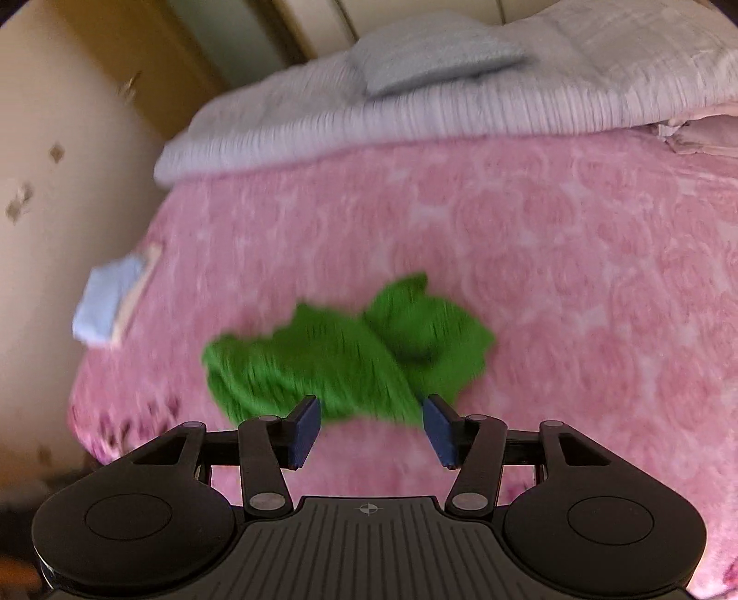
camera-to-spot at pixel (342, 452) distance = 0.414 metres
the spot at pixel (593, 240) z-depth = 0.421 metres
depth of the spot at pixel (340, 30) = 1.083 metres
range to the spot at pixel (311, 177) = 0.720 metres
